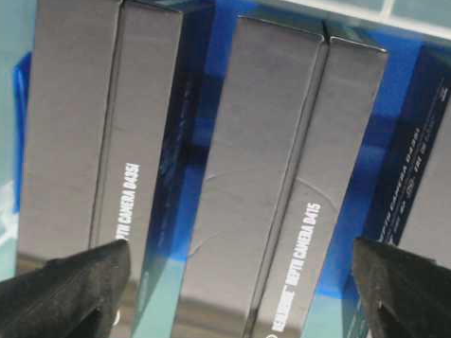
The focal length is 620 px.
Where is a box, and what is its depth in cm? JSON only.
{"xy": [355, 62], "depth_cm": 21.3}
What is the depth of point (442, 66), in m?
0.238
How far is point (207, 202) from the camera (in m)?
0.240
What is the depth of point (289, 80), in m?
0.218
